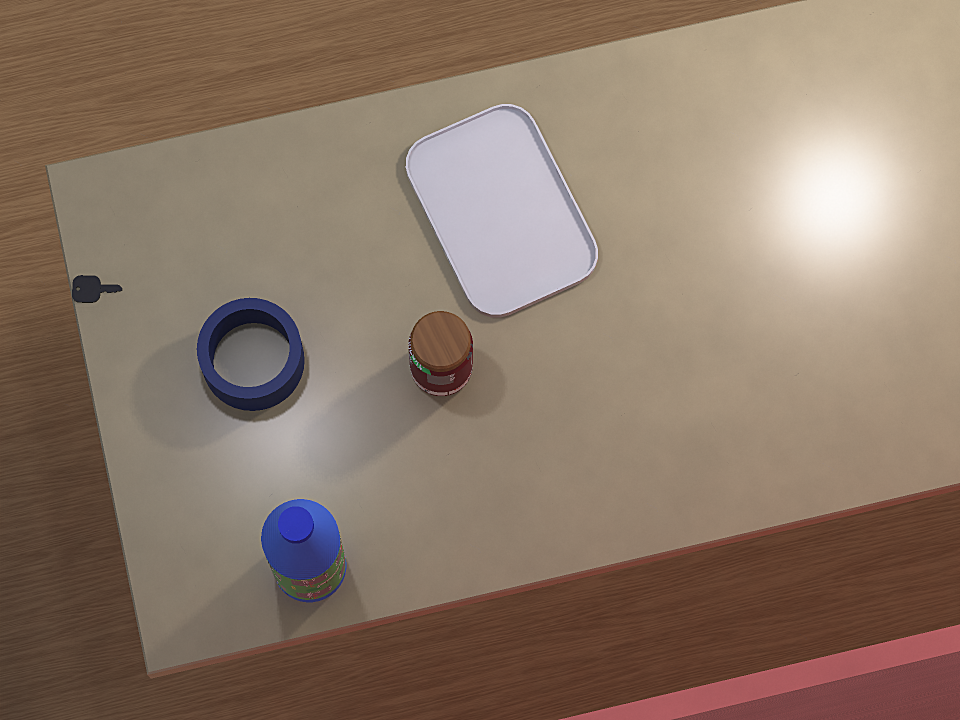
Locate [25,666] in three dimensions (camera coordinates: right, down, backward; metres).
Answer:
(-0.548, 0.369, -2.896)

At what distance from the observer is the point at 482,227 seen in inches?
91.79

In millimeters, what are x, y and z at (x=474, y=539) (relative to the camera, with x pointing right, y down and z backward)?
(-5, 168, -2254)

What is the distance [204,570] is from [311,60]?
1039 millimetres

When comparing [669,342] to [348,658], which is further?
[348,658]

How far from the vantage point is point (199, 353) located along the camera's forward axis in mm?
2249

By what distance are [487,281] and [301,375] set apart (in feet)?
0.659

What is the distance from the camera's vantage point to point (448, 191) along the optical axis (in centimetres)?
234.1

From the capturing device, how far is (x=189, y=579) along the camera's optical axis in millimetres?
2242

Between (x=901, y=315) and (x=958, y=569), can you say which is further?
(x=958, y=569)

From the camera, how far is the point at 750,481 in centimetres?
227.1

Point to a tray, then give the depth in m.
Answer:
(501, 210), 2.336 m

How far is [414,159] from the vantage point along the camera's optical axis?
2.349m

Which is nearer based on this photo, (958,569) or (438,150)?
(438,150)

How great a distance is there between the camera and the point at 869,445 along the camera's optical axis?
2.281 metres

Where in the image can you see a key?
[90,288]

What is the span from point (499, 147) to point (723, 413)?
341mm

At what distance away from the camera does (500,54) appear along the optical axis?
3108 millimetres

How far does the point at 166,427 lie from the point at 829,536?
997 mm
